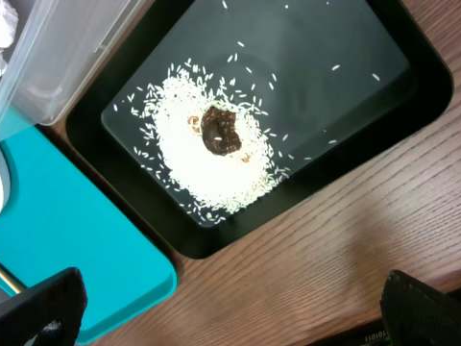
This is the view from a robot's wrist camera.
Check whether the teal tray at (60, 229) lies right of the TCP. Yes or no?
Answer:
No
The black tray at (378, 111) on the left side of the tool? Yes or no?
Answer:
No
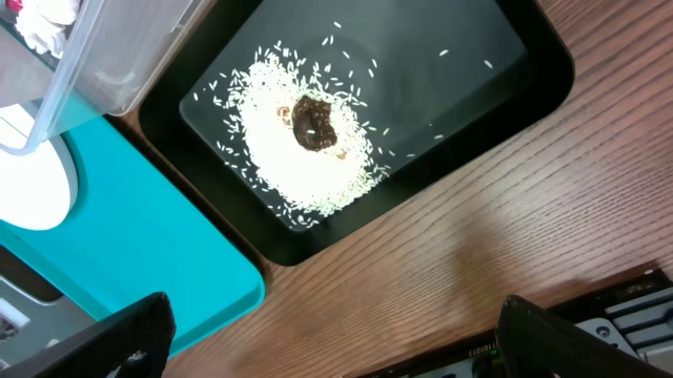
Check whether the black tray at (480, 114) lies right of the TCP. Yes or no?
Answer:
Yes
The teal tray at (137, 246) on the left side of the tool? Yes or no?
Answer:
Yes
